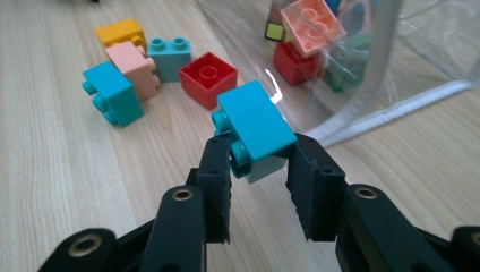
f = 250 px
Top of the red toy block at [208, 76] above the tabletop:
24 millimetres
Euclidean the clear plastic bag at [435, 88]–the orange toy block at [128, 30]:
261 millimetres
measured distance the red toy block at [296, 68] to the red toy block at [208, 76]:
69 millimetres
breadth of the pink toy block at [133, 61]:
22 millimetres
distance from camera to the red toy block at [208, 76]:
189 millimetres
